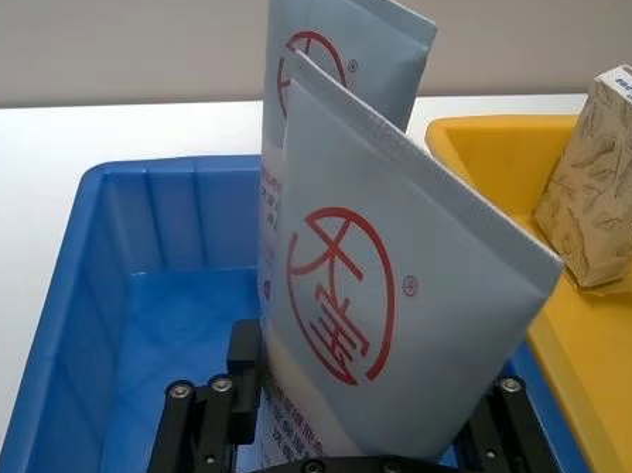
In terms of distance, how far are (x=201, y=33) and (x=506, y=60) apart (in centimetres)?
26.5

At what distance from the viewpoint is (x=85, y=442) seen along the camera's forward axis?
0.229 metres

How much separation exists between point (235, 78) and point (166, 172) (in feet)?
0.563

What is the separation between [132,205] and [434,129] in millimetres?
179

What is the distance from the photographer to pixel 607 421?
26.3 cm

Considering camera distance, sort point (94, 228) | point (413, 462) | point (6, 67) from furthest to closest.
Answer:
point (6, 67), point (94, 228), point (413, 462)

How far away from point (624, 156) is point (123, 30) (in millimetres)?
332

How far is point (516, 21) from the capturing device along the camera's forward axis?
476mm

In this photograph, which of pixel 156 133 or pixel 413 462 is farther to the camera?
pixel 156 133

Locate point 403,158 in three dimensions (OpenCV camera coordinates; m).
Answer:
(0.016, -0.014, 0.103)

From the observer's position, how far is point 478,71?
0.498 m

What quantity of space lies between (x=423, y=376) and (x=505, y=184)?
10.98 inches

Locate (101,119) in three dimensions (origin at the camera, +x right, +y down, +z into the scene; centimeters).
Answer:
(-15.8, -8.6, 41.6)

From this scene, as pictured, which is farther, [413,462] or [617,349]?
[617,349]

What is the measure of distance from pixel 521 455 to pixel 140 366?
0.209 metres

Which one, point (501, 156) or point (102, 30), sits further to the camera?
point (102, 30)

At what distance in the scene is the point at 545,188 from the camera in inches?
14.30

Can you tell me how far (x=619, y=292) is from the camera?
1.092 ft

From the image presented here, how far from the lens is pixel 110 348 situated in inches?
10.85

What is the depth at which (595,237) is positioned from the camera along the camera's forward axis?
317 millimetres

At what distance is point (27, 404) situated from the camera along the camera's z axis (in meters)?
0.194

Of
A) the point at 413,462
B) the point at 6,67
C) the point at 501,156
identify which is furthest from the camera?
the point at 6,67

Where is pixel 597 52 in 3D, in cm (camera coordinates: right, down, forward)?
(25.9, -16.8, 51.8)
